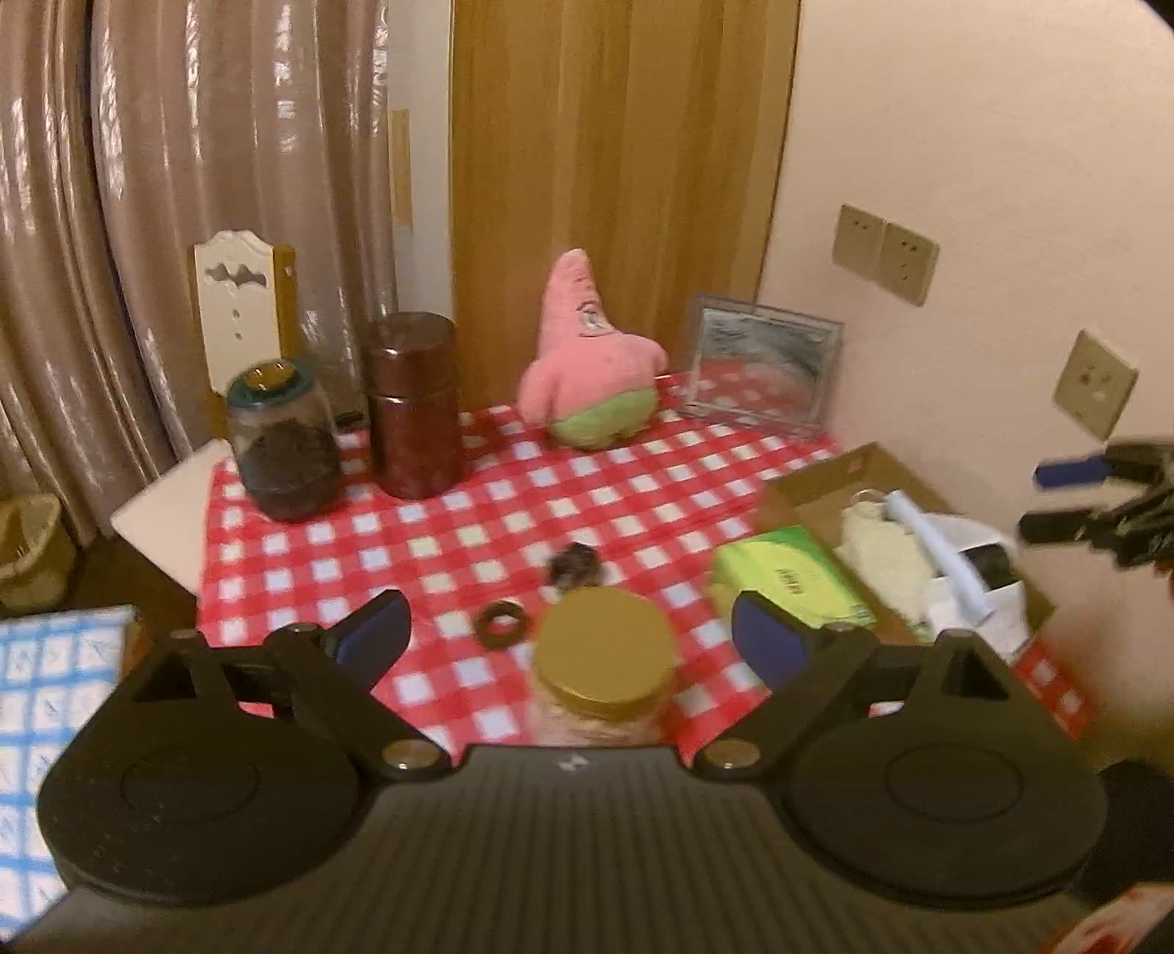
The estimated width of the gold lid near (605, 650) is 9.0 cm.
